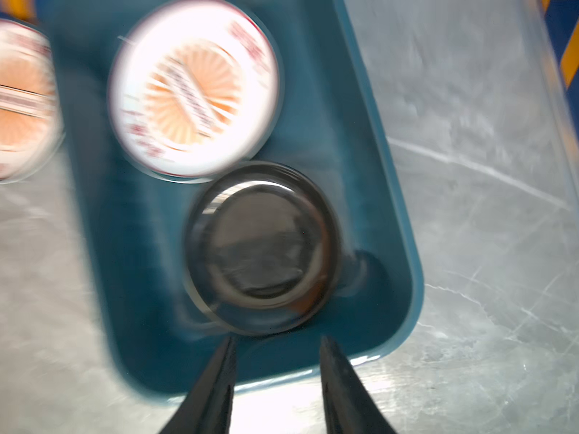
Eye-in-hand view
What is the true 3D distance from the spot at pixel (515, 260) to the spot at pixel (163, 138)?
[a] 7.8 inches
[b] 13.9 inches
b
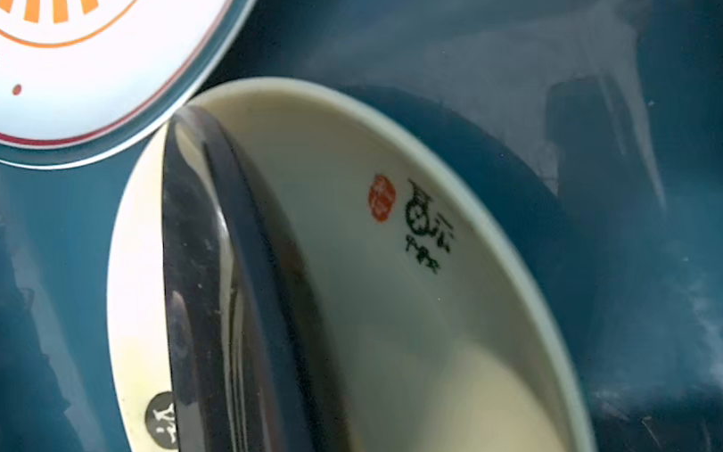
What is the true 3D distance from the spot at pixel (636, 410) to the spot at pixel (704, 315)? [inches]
1.0 inches
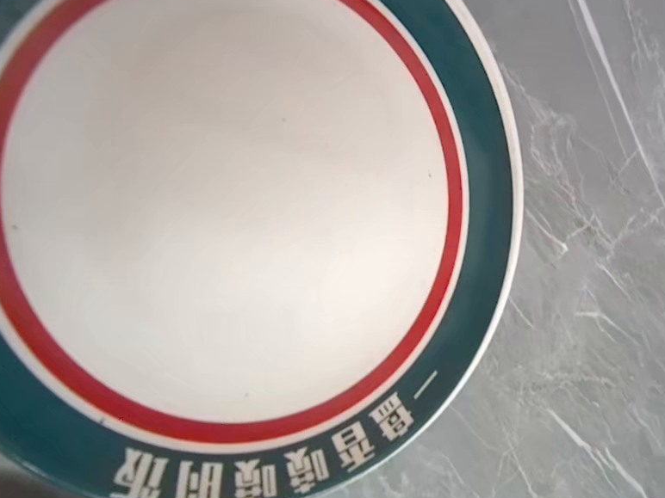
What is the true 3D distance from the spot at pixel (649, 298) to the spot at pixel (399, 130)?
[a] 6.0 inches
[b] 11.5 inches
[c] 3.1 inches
a
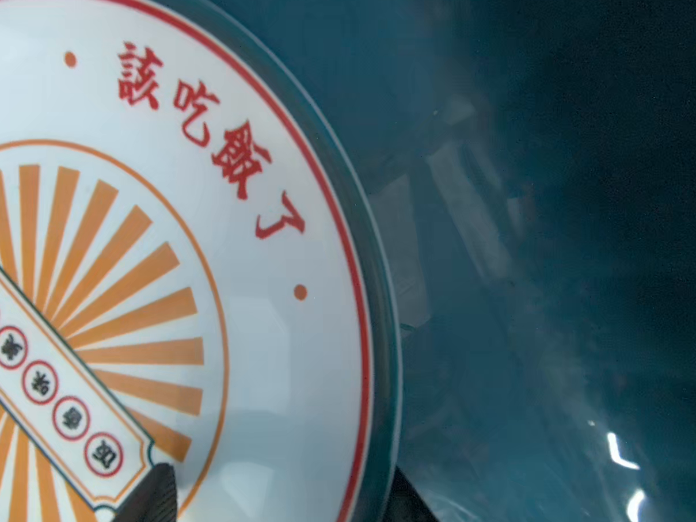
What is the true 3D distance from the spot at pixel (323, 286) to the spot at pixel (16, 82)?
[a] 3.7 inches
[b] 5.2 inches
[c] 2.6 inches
a
